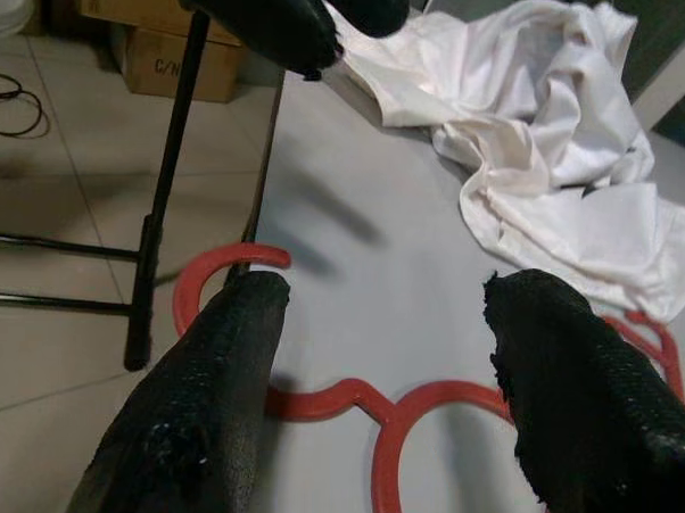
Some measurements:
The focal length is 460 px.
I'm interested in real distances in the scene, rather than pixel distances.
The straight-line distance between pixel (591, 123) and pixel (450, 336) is twenty-two centimetres.
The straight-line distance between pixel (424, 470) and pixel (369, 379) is three centimetres.
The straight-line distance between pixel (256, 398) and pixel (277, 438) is five centimetres.
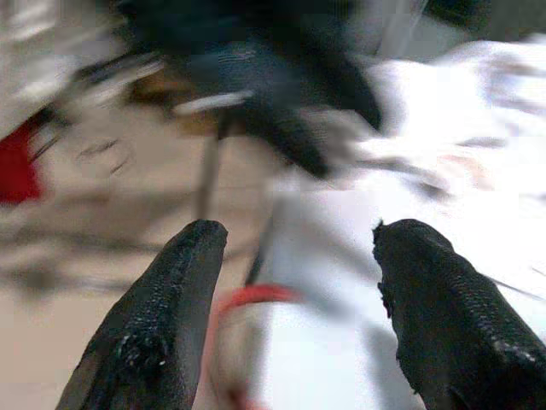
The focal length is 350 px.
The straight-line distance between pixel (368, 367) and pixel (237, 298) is six centimetres.
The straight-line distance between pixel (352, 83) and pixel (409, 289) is seven centimetres.
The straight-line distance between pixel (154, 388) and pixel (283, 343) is nine centimetres.
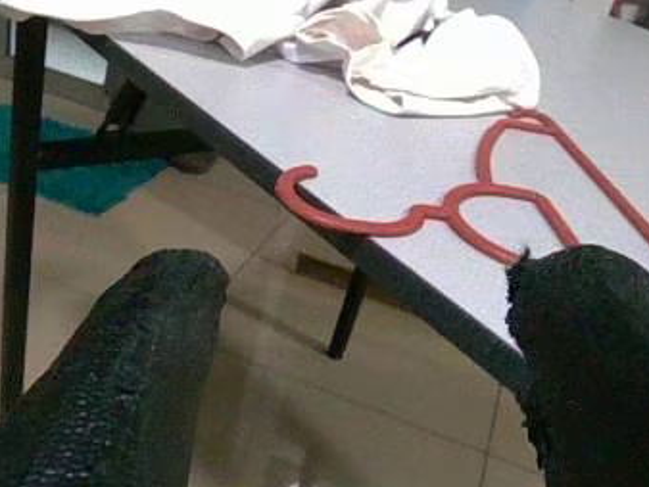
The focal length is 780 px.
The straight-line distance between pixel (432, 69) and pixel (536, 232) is twenty-two centimetres.
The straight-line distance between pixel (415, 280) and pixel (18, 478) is twenty-eight centimetres.
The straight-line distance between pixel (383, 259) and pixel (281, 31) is twenty-seven centimetres.
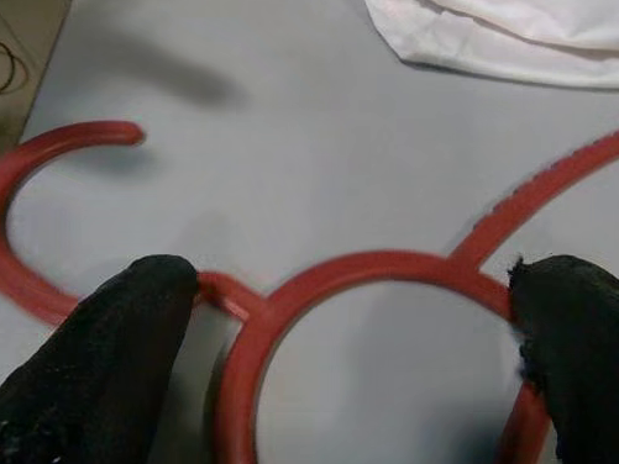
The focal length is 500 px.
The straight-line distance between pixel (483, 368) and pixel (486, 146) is eight centimetres.
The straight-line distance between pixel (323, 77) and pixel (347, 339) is nine centimetres.
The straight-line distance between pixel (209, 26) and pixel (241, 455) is fourteen centimetres.
